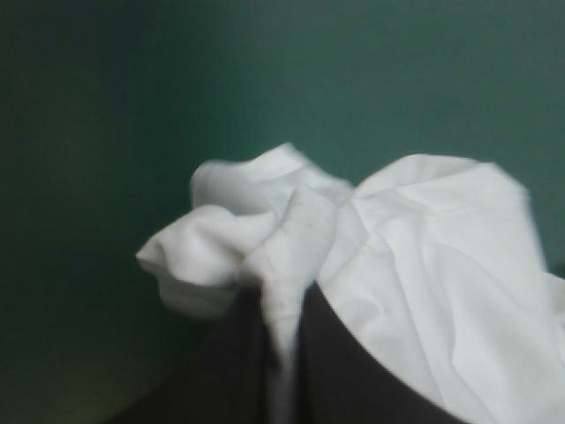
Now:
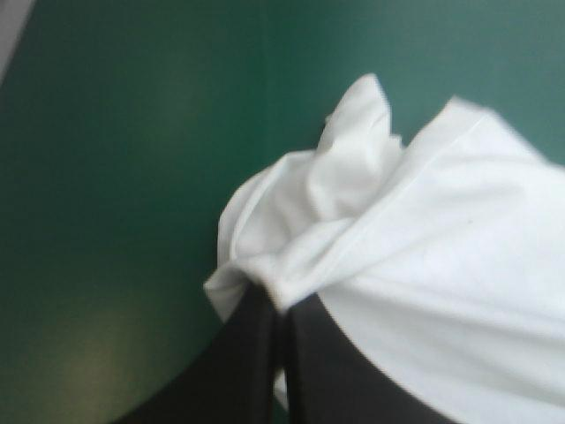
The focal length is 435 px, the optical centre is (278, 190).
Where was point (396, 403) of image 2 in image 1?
on the gripper
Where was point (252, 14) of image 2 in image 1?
out of view
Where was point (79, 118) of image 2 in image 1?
out of view
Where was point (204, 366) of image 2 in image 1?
on the gripper
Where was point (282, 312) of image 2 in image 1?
on the gripper
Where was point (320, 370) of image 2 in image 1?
on the gripper
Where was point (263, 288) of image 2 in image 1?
on the gripper
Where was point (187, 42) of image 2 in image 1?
out of view
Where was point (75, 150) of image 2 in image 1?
out of view
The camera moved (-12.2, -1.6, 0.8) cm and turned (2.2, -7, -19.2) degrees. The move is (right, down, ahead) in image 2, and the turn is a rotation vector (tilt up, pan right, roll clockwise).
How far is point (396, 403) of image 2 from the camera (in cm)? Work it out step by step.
Match in image 1: it moves with the camera, so can't triangulate
Depth ≈ 6.3 cm
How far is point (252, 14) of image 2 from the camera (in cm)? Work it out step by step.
Match in image 1: out of view, so can't triangulate
Depth ≈ 34.2 cm
